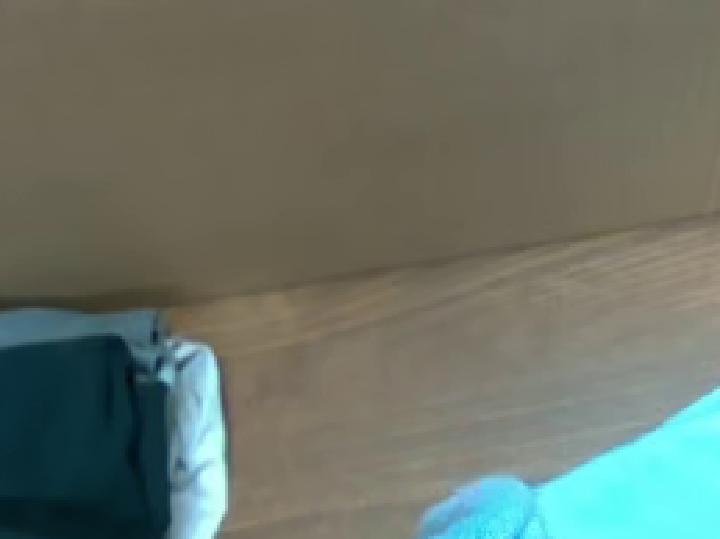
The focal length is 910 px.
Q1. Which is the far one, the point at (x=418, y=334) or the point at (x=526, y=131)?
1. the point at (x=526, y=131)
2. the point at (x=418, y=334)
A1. 2

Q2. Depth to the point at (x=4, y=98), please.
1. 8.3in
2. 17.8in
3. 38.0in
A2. 2

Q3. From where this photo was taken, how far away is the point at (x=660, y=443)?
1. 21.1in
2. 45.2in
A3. 1

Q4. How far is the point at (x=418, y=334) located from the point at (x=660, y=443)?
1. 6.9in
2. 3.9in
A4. 1

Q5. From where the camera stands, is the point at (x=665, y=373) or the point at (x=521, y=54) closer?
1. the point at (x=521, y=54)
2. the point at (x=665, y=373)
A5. 1

